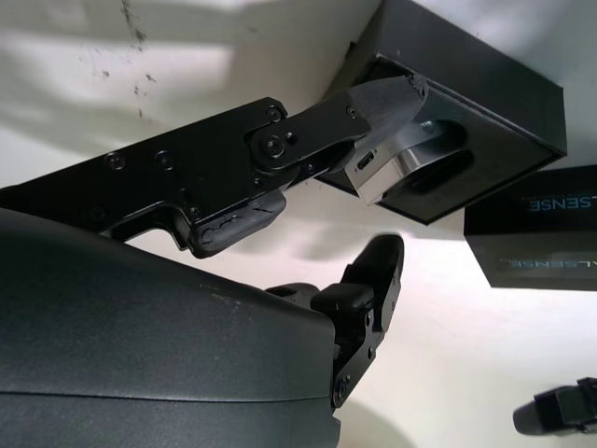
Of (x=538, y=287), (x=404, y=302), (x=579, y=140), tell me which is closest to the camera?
(x=579, y=140)

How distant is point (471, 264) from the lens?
34.4cm

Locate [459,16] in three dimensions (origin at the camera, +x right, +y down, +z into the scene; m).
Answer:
(0.059, -0.080, 0.140)

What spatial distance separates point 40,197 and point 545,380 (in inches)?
37.84

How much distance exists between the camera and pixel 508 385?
37.79 inches

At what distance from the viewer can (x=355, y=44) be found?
161 mm

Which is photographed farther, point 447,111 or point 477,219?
point 477,219

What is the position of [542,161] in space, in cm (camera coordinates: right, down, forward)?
(9.5, -2.5, 14.5)

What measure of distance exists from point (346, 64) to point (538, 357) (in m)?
0.65

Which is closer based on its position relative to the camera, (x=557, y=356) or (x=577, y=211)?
(x=577, y=211)

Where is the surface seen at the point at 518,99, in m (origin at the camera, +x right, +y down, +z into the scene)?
(0.081, -0.048, 0.139)

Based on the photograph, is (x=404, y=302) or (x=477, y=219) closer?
(x=477, y=219)

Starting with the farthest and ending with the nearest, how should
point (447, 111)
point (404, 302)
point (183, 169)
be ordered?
1. point (404, 302)
2. point (447, 111)
3. point (183, 169)

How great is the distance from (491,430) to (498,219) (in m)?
1.02

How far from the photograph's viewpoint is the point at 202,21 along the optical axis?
17.1cm

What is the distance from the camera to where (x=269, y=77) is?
194mm

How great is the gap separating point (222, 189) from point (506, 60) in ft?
0.43

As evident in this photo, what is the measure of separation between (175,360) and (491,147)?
0.14 metres

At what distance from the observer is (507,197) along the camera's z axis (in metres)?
0.21

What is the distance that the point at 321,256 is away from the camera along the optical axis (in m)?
0.42

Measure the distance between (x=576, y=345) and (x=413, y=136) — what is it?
1.710 ft

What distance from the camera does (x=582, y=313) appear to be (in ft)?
1.26

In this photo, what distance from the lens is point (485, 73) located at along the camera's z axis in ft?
0.45
